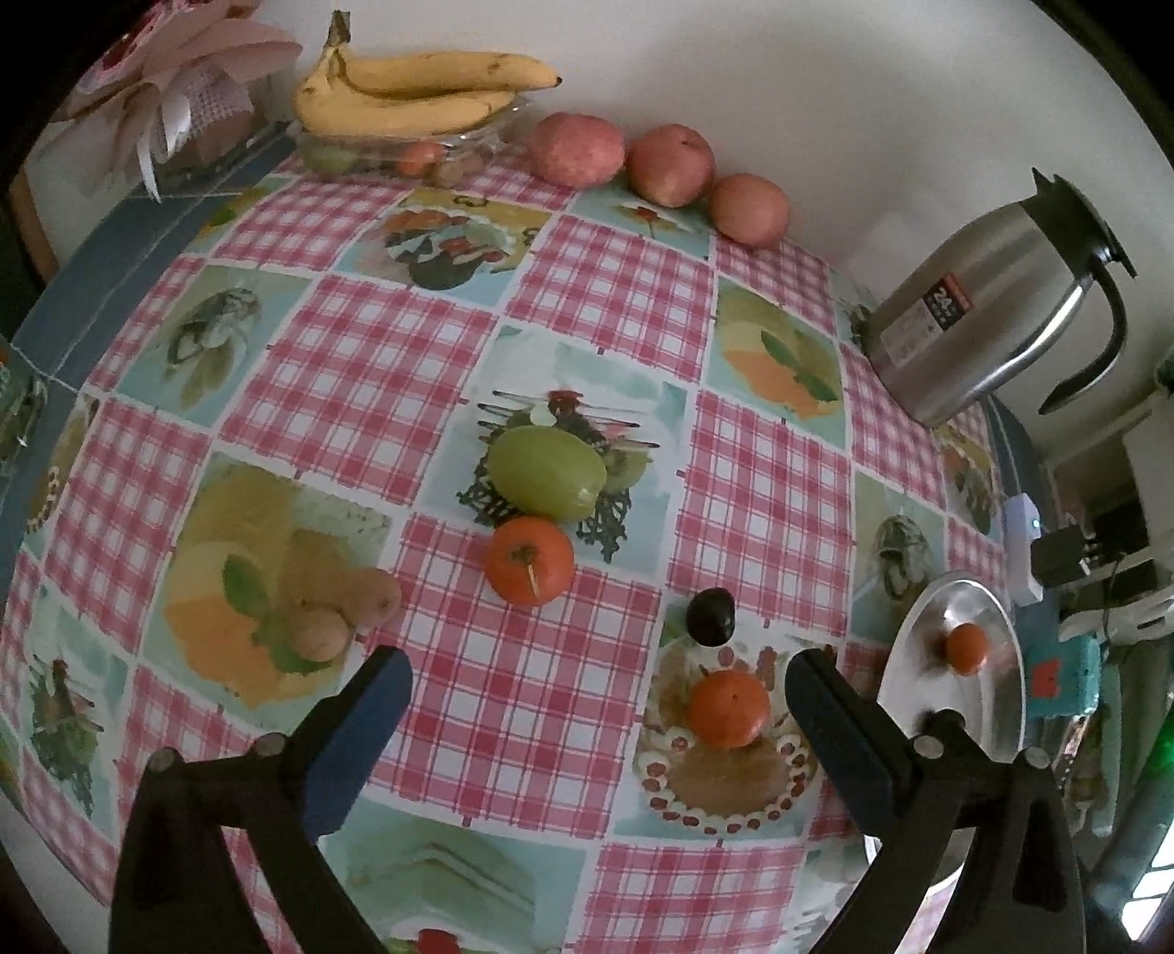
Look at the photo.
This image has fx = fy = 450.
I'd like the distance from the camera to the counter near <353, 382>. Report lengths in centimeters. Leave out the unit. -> 20.3
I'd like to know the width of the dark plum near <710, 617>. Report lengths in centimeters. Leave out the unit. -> 2.3
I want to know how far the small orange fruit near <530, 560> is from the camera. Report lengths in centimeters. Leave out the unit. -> 16.8
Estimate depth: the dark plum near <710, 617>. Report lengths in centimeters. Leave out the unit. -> 19.2
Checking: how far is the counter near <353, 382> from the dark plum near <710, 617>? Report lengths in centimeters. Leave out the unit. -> 21.1
